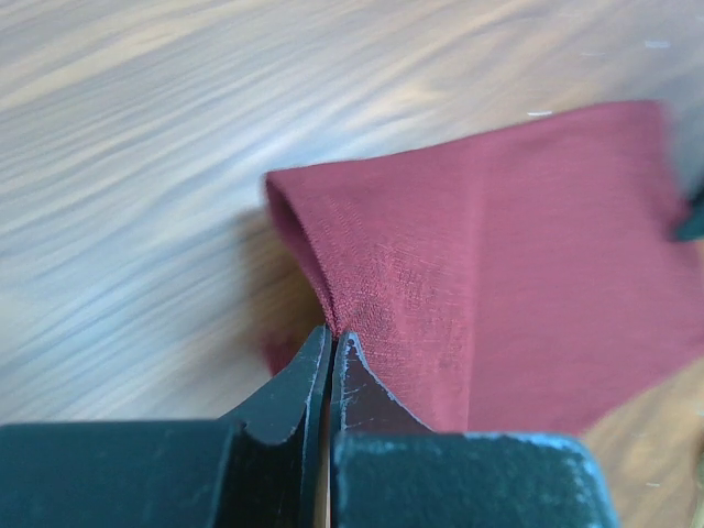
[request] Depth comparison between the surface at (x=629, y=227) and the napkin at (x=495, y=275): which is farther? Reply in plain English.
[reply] The farther one is the surface at (x=629, y=227).
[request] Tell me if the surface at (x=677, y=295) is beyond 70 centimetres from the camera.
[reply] No.
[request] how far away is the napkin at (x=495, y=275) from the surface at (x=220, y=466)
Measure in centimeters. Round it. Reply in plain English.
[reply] Around 31 centimetres.
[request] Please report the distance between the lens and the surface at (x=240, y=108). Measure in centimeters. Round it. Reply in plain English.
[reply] Somewhere near 26 centimetres.
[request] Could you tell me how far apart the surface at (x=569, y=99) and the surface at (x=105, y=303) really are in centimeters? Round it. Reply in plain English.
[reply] About 37 centimetres, straight-line.
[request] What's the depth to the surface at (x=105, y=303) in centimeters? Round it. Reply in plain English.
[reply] It's about 23 centimetres away.
